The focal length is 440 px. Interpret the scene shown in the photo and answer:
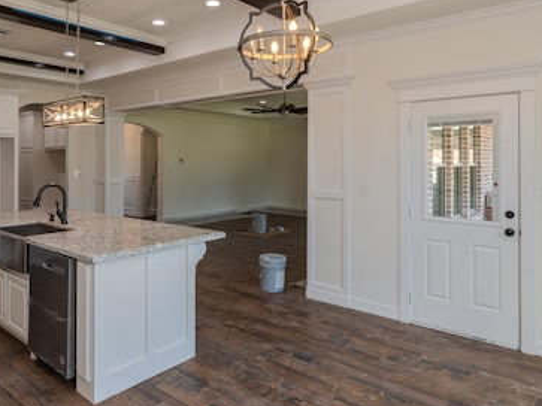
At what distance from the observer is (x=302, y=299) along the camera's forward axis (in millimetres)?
4932

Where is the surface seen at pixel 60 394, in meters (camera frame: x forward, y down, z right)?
(2.85, 1.22, -1.35)

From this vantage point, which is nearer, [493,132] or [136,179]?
[493,132]

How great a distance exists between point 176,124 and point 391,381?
825 centimetres

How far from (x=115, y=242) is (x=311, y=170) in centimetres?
247

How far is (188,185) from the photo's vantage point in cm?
1076

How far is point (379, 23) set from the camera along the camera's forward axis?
12.8 ft

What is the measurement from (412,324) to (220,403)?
7.07ft

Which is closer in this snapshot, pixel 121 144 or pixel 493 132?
pixel 493 132

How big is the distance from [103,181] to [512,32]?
6.27m

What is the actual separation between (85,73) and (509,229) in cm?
589

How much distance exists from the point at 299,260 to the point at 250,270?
97 cm

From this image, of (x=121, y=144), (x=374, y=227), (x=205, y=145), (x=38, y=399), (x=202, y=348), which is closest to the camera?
(x=38, y=399)

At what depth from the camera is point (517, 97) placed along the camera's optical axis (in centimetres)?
367

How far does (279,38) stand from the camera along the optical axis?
7.46ft

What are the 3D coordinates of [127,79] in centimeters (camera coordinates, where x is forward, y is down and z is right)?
(645, -188, -220)

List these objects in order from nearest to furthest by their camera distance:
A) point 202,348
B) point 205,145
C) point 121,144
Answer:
point 202,348
point 121,144
point 205,145

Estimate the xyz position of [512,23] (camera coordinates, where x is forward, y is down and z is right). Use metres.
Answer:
(3.61, -1.43, 1.89)

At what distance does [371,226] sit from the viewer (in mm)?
4504

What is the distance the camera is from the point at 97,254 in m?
2.64

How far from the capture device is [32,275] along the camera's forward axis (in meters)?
3.12

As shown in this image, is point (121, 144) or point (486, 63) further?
point (121, 144)

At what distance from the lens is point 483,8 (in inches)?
143
